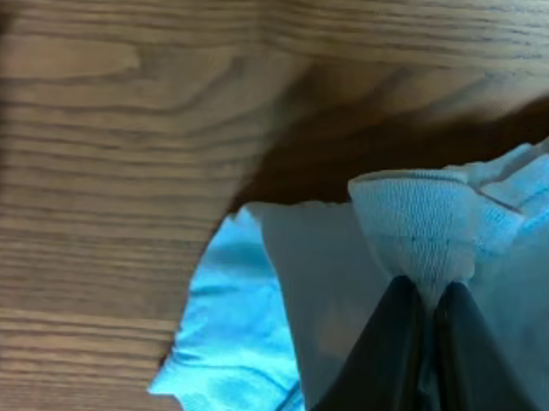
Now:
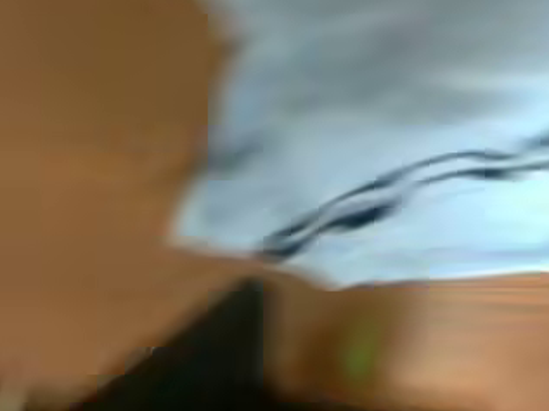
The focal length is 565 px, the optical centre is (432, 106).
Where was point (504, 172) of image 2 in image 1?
out of view
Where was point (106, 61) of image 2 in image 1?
out of view
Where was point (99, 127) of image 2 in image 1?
out of view
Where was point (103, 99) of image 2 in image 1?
out of view
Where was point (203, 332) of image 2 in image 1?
on the gripper
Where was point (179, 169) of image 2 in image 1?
out of view
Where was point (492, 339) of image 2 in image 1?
out of view
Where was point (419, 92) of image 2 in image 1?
out of view
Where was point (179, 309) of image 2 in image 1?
out of view
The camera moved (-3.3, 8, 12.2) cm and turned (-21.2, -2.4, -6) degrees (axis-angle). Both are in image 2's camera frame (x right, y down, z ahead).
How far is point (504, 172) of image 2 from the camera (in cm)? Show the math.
Match in image 1: out of view, so can't triangulate
Depth by eye ≈ 21.7 cm
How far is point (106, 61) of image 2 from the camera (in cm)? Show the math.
Match in image 1: out of view, so can't triangulate
Depth by eye ≈ 21.2 cm
